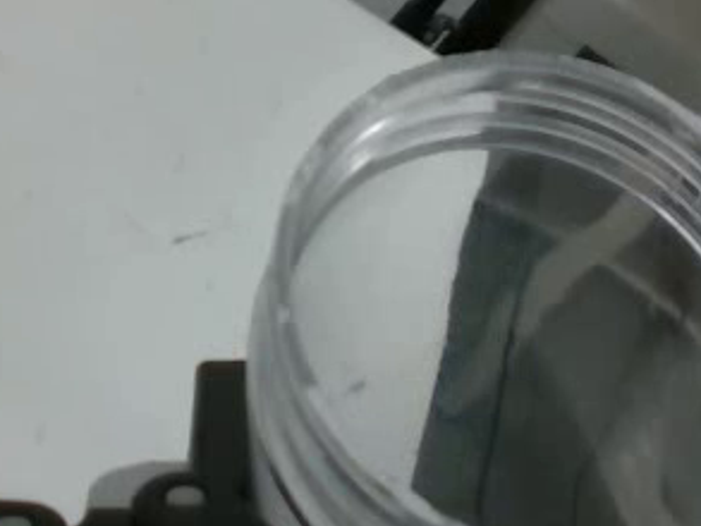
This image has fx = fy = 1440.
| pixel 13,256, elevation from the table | 0.000 metres. |
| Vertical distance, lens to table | 0.481 metres. |
